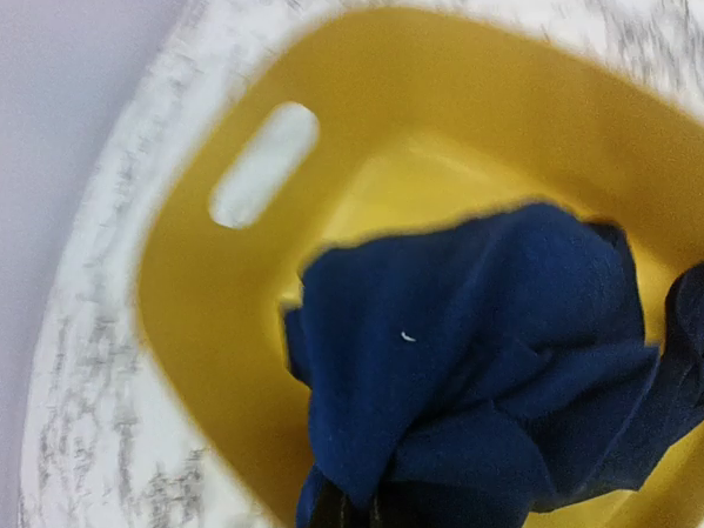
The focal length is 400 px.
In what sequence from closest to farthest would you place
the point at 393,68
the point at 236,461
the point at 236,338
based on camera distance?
the point at 236,461
the point at 393,68
the point at 236,338

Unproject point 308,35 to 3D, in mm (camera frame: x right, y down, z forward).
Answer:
(-24, -124, 191)

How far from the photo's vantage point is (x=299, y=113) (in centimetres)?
21.9

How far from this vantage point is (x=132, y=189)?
0.384 m

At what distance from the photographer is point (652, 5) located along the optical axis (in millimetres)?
226

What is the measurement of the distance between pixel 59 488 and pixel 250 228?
0.411 meters

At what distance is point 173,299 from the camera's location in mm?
200

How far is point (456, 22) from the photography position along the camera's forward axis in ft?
0.527

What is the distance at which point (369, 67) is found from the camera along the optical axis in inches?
8.44

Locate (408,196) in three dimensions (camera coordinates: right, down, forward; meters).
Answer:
(0.037, -0.044, 0.256)

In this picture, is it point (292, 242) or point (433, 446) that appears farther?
point (292, 242)

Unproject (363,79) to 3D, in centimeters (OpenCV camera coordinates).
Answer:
(0.7, -11.1, 22.1)

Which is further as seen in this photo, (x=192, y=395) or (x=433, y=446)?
(x=192, y=395)

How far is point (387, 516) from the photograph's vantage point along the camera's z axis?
66 mm

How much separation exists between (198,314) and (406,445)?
0.543 feet

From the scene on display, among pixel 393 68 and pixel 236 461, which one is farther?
pixel 393 68

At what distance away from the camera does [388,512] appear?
0.068m

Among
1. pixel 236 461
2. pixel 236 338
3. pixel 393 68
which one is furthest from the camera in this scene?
pixel 236 338

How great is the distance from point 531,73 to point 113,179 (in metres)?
0.443

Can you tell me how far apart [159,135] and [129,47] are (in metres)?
0.196

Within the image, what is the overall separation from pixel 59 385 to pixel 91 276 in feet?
0.446

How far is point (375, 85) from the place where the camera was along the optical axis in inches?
8.86

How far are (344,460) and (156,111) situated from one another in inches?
18.21
